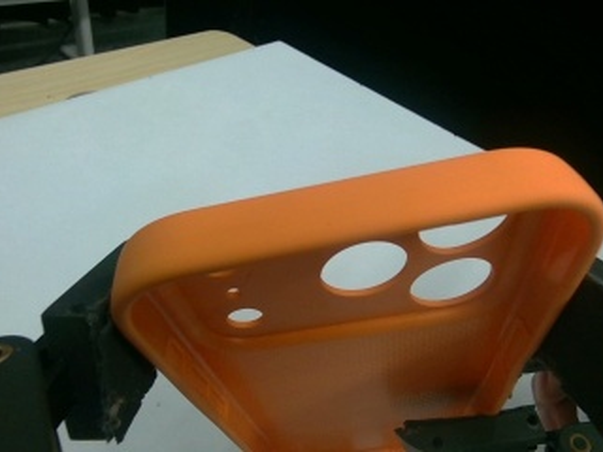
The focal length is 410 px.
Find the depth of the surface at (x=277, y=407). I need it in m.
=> 0.107 metres
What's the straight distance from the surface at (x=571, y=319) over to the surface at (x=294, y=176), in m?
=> 0.267 metres
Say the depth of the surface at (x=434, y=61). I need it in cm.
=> 88.0 centimetres
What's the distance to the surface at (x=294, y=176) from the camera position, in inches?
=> 13.0 inches
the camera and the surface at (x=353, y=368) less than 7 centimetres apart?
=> no
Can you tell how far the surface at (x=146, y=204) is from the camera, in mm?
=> 272 millimetres
